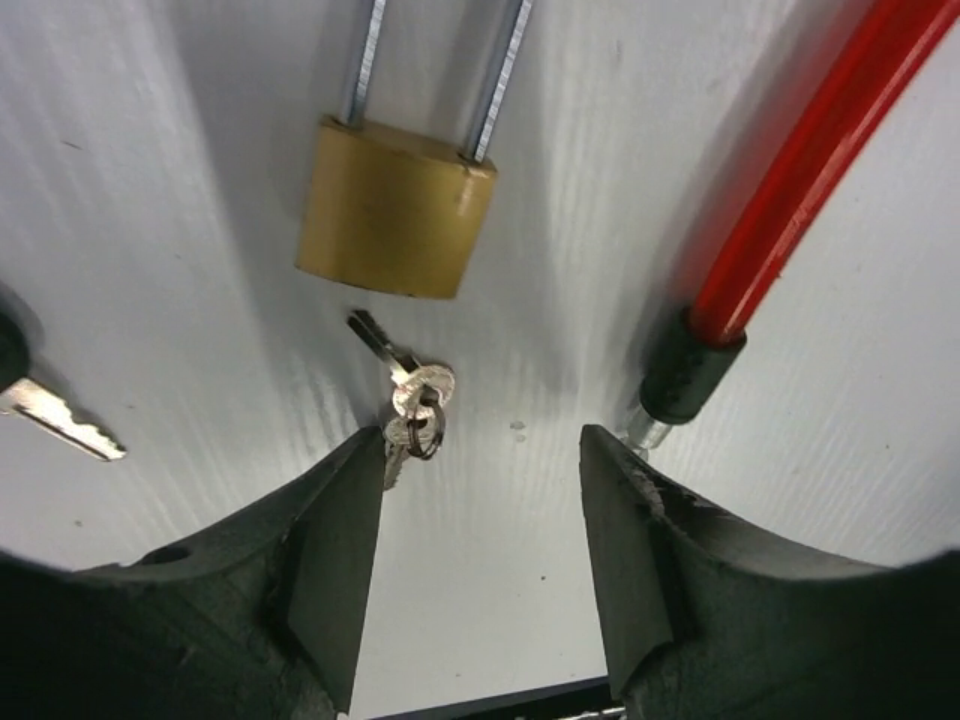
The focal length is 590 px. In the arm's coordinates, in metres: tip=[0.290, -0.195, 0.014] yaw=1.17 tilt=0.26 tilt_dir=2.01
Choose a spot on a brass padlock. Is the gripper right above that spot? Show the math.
Brass padlock: pixel (398, 201)
Where the gripper would land: (477, 424)
Error right in the image: about -0.014 m
Error up in the image: about 0.069 m
Image right, in the arm's axes = (cos(yaw), sin(yaw)) = (cos(1.17), sin(1.17)) = (0.390, 0.921)
Image up, in the arm's axes = (-sin(yaw), cos(yaw)) = (-0.921, 0.390)
Move = error right * image right + error up * image up = -0.014 * (0.390, 0.921) + 0.069 * (-0.921, 0.390) = (-0.069, 0.014) m
New position = tip + move = (0.290, -0.195) + (-0.069, 0.014) = (0.221, -0.181) m
Length of the move = sqrt((-0.069)^2 + 0.014^2) = 0.070 m
Lined up (within 0.02 m)? 0.070 >= 0.02, so no
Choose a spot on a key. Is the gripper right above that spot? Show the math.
Key: pixel (24, 398)
Where the gripper would land: (477, 424)
Error right in the image: about -0.094 m
Error up in the image: about 0.029 m
Image right, in the arm's axes = (cos(yaw), sin(yaw)) = (cos(1.17), sin(1.17)) = (0.390, 0.921)
Image up, in the arm's axes = (-sin(yaw), cos(yaw)) = (-0.921, 0.390)
Move = error right * image right + error up * image up = -0.094 * (0.390, 0.921) + 0.029 * (-0.921, 0.390) = (-0.063, -0.075) m
New position = tip + move = (0.290, -0.195) + (-0.063, -0.075) = (0.227, -0.270) m
Length of the move = sqrt((-0.063)^2 + (-0.075)^2) = 0.098 m
Lined up (within 0.02 m)? 0.098 >= 0.02, so no
